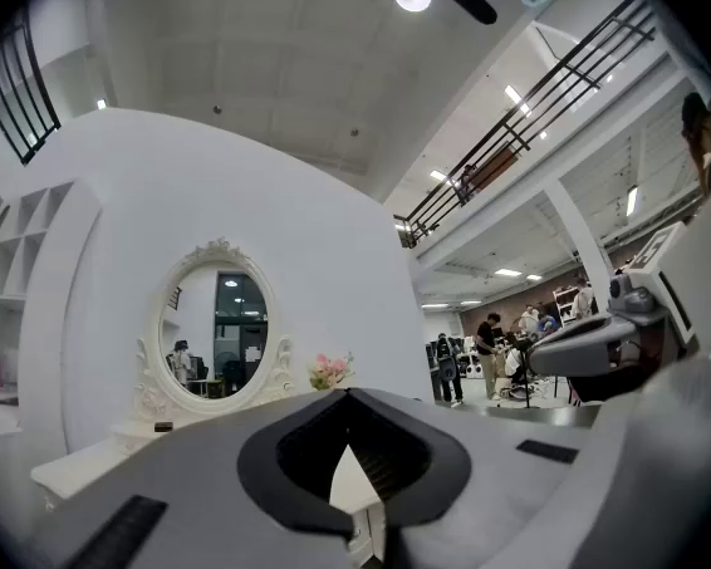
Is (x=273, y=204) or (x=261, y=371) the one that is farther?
(x=273, y=204)

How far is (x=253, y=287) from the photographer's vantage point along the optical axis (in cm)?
79.1

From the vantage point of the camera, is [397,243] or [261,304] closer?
[261,304]

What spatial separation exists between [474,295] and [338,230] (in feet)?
20.248

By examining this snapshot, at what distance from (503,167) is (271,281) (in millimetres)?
3793

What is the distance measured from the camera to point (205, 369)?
58.2cm

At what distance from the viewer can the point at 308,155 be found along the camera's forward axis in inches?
157.60

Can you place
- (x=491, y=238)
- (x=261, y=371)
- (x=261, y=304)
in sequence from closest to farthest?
(x=261, y=371)
(x=261, y=304)
(x=491, y=238)

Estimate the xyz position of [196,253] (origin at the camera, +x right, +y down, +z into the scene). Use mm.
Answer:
(-689, -143, 670)

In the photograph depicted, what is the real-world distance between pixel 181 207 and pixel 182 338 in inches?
27.13

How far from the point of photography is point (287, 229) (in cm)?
96.5

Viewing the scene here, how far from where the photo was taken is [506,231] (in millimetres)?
2595

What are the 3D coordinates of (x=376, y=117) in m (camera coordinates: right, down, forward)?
(0.464, -3.494, 3.239)

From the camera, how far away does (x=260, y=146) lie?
115.6 cm

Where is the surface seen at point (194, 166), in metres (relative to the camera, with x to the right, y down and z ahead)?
(-1.012, -0.766, 0.863)

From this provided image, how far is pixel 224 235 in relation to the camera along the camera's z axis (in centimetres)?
80.0

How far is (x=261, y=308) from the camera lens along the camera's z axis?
772mm

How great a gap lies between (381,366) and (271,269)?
704 millimetres

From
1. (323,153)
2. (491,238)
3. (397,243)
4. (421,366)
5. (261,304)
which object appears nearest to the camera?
(261,304)

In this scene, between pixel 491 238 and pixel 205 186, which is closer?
pixel 205 186

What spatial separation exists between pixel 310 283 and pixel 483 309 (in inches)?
275.30

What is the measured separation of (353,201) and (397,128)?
3.472 meters

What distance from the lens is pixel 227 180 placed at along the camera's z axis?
3.044 feet
